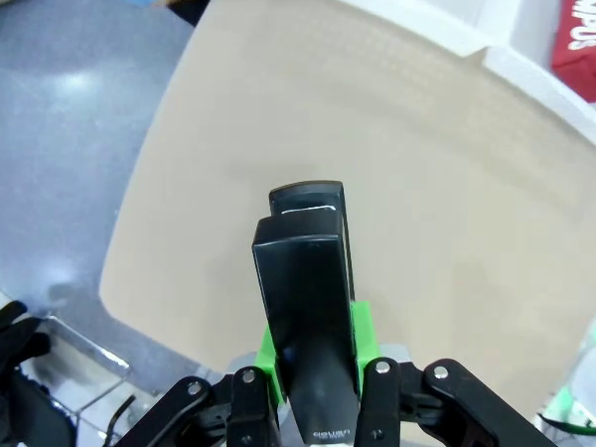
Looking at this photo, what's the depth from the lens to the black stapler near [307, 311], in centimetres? 11.1 centimetres
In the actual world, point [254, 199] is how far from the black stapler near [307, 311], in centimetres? 25.7 centimetres
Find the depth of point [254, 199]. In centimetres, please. 35.9 centimetres
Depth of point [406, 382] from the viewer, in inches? 3.9 inches
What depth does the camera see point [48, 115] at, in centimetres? 129.2 centimetres
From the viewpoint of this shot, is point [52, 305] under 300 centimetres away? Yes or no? yes
